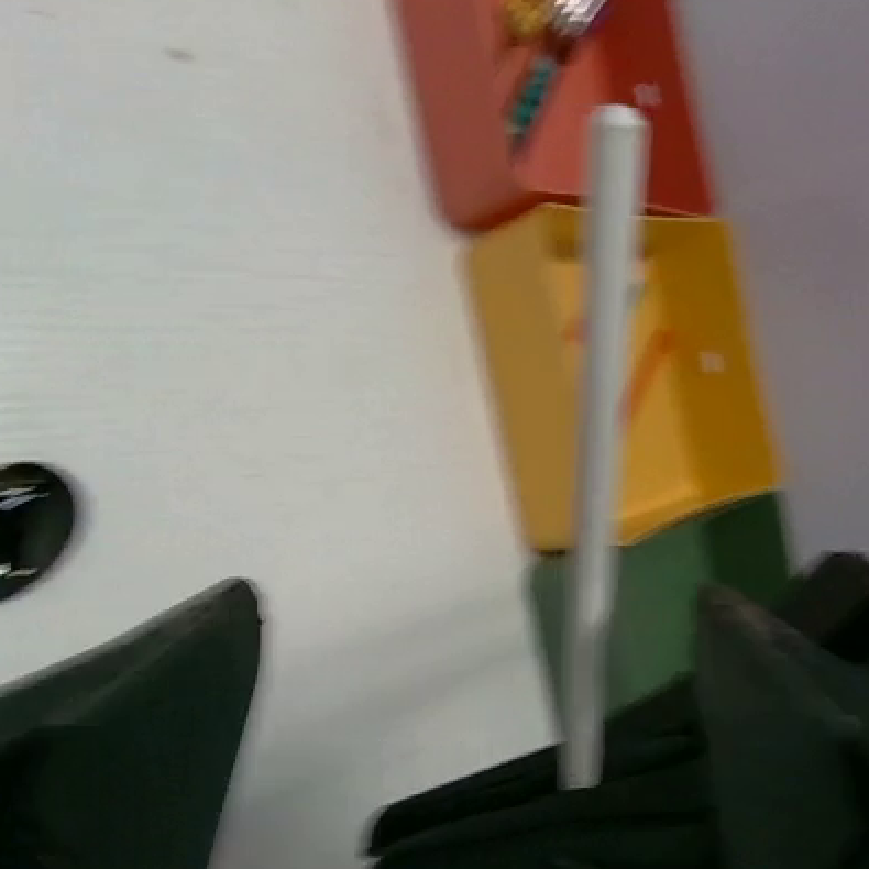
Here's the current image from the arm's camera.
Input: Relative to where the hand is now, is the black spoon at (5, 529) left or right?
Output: left
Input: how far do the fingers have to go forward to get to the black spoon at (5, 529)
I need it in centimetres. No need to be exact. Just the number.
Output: 9
